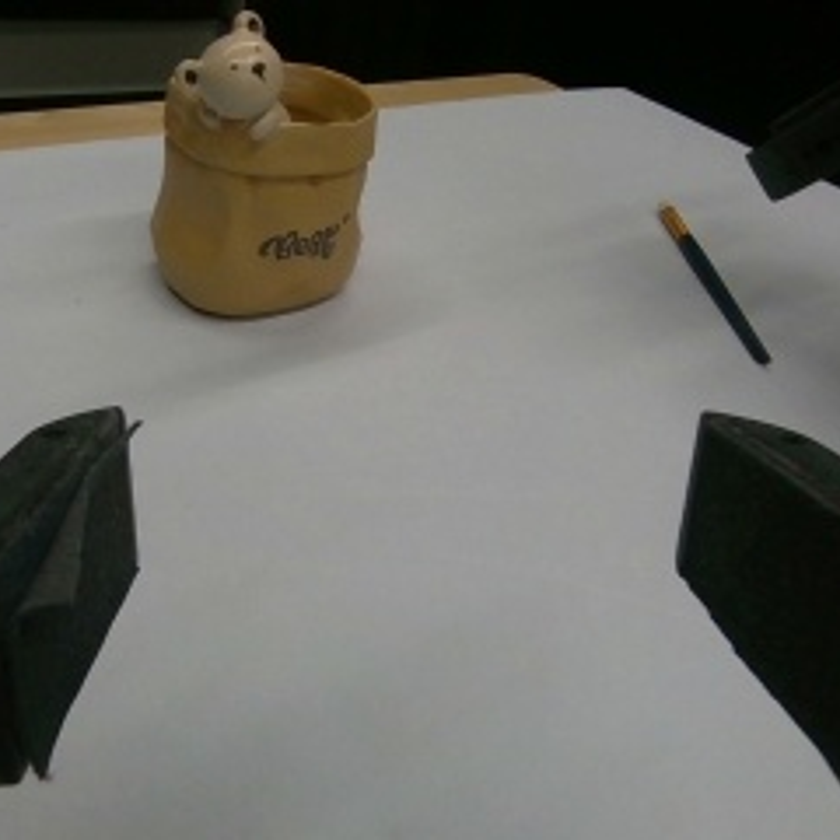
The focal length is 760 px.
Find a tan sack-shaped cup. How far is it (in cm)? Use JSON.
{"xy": [264, 201], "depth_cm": 27.0}
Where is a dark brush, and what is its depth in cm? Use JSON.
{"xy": [712, 281], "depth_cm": 38.3}
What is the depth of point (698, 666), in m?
0.209
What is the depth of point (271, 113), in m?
0.251
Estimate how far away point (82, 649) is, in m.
0.085
